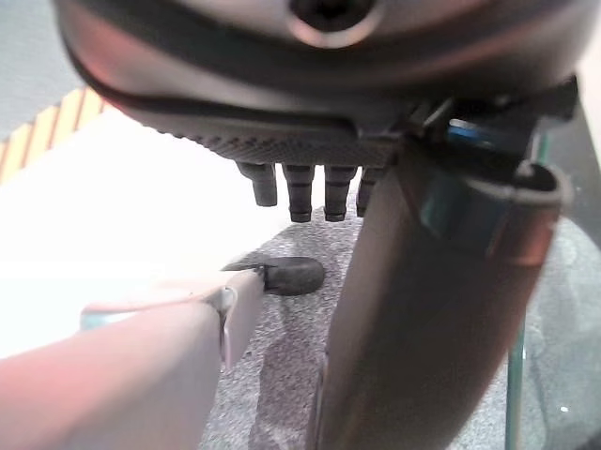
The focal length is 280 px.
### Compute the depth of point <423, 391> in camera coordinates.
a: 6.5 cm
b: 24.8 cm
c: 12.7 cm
a: 6.5 cm

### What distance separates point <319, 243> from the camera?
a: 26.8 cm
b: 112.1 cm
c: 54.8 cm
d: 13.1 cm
c: 54.8 cm

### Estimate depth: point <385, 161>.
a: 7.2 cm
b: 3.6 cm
a: 7.2 cm

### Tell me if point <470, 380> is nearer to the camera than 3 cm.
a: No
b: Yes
a: No

